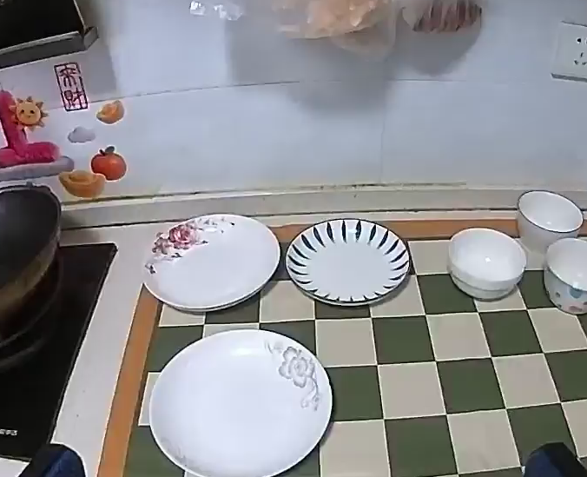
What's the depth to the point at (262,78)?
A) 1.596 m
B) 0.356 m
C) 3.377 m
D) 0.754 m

D

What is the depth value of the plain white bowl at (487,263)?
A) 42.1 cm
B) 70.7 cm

B

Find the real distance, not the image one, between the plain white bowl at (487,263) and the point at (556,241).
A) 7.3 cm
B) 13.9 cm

B

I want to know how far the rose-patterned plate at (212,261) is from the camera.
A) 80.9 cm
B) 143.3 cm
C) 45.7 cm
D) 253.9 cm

A

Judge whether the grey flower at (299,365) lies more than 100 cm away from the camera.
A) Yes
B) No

B

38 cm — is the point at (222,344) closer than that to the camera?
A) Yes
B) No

B

